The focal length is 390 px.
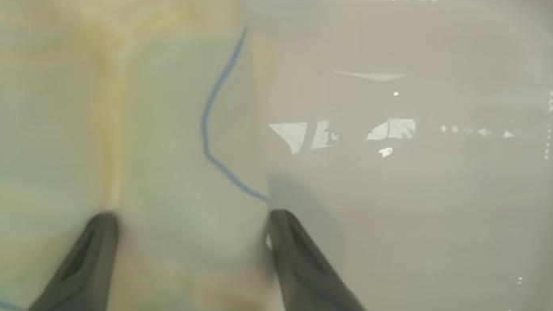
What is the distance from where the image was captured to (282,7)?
12.3cm

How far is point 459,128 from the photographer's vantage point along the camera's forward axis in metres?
0.144

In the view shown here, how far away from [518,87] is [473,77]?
0.015 metres

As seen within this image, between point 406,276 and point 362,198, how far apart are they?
1.35 inches

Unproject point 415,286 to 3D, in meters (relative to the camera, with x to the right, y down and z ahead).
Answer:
(0.049, 0.048, 0.150)

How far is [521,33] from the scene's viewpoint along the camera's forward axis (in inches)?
5.59

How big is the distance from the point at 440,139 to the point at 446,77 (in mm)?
20

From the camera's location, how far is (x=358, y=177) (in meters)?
0.139

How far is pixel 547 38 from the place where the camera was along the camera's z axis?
0.468 ft

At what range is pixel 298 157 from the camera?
0.132 meters

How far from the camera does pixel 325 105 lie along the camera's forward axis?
132mm

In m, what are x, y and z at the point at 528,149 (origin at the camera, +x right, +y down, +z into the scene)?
(0.082, -0.002, 0.148)

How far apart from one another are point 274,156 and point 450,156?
6.0cm

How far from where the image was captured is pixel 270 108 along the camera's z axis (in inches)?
4.96

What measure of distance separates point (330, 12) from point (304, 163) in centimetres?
4.7

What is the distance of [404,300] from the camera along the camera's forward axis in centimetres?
15.0

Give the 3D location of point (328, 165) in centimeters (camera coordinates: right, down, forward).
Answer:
(1.6, 0.4, 13.5)
